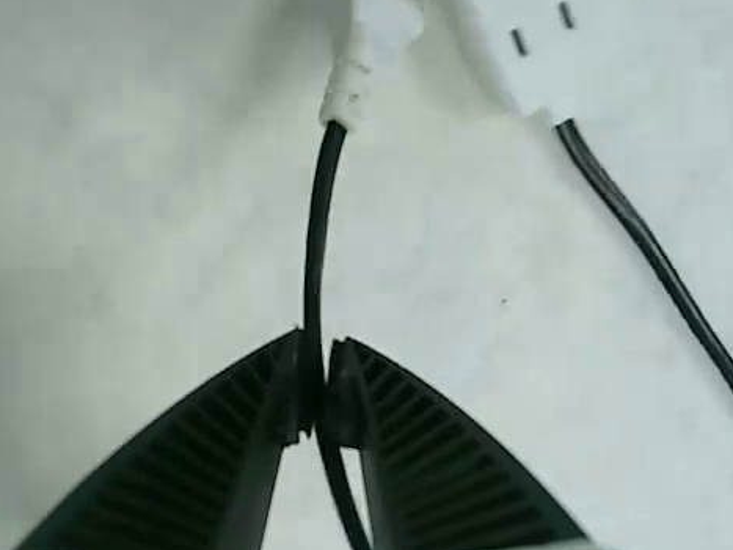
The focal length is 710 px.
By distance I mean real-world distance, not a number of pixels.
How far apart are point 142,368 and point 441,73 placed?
117mm

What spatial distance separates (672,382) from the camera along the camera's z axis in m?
0.214

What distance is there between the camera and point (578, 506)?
225mm

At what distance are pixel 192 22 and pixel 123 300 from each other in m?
0.077

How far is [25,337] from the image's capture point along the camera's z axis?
19.9 cm

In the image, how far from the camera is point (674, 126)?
19.1cm

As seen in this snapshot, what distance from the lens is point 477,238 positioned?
0.198 metres

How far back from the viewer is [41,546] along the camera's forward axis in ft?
0.270

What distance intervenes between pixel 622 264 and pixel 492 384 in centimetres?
5.1

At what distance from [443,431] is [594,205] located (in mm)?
111

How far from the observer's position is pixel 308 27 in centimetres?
17.9

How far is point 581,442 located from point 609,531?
35 millimetres

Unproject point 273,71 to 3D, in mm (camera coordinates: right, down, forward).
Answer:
(-24, -52, 181)

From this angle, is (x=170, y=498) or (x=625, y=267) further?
(x=625, y=267)

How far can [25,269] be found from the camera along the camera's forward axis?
193 millimetres

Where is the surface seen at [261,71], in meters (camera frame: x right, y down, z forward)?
(-0.027, -0.052, 0.181)

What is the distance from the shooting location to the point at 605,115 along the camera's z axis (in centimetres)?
18.9

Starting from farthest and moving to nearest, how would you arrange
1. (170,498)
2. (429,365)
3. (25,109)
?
(429,365) → (25,109) → (170,498)

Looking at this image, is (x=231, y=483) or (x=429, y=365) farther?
(x=429, y=365)

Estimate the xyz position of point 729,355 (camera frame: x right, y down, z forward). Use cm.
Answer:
(10.7, 2.4, 21.0)

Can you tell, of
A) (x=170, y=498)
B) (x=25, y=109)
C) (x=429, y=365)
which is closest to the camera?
(x=170, y=498)

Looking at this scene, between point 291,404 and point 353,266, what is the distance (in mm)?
79

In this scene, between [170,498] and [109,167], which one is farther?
[109,167]
